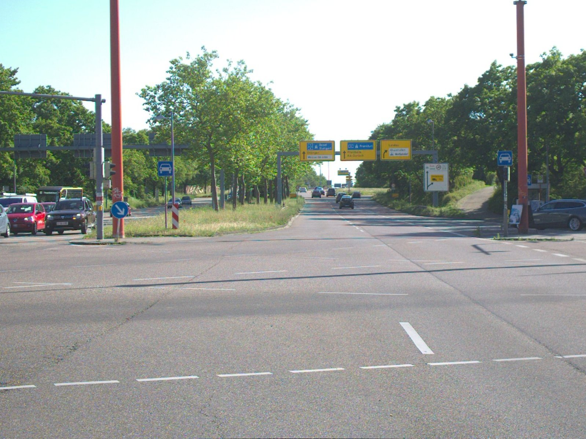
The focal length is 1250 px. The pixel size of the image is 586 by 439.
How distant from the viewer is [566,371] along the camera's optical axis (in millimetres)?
11499

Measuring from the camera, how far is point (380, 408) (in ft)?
30.9

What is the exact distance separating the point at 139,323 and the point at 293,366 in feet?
13.7

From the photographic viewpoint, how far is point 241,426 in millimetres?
8769

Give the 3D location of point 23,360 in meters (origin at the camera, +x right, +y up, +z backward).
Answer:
(-2.61, -1.35, -12.16)

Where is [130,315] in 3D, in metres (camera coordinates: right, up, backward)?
(-2.13, -1.25, -16.44)

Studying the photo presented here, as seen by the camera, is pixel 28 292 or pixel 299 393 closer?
pixel 299 393

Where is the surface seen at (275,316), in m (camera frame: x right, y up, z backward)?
(-0.23, -1.26, -16.45)

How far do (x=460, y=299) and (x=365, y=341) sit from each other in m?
5.76

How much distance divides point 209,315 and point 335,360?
4554mm

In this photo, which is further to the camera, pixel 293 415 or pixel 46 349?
pixel 46 349

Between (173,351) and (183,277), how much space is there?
11.7 meters

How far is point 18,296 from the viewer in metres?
19.7

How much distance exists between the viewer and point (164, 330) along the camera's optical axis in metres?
14.6

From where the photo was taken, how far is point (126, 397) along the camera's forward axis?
998 cm

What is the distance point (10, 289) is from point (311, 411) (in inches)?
492

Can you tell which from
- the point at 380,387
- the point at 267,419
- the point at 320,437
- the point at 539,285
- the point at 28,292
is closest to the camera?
the point at 320,437

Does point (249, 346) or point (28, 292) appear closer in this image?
point (249, 346)

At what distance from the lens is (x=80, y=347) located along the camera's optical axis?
42.9 ft

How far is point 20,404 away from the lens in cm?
959

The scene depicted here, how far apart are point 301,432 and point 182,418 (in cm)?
106

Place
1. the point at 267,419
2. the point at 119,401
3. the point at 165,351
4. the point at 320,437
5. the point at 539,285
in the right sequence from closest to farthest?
the point at 320,437 → the point at 267,419 → the point at 119,401 → the point at 165,351 → the point at 539,285

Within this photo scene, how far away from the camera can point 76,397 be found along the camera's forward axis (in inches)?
392
